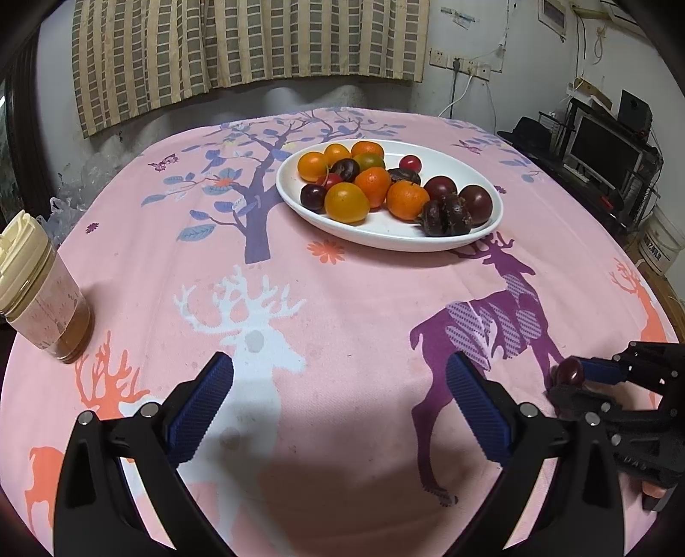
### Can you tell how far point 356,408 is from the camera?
approximately 0.139 m

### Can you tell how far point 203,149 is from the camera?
approximately 0.398 m

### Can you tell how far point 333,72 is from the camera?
approximately 0.745 m

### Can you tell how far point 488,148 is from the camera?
approximately 0.468 m

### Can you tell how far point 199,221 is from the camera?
approximately 0.253 m

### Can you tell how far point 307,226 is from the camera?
approximately 0.241 m

